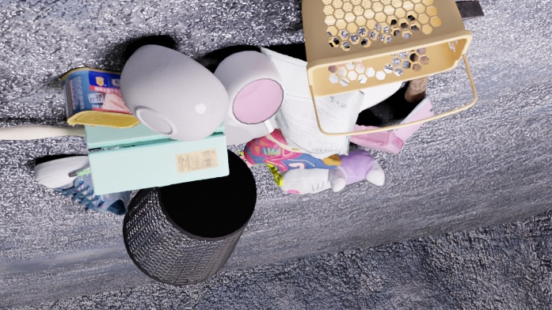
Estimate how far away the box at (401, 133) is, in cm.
129.3
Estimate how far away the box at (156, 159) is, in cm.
99.8
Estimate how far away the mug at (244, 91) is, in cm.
94.2
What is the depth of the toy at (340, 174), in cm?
143.9
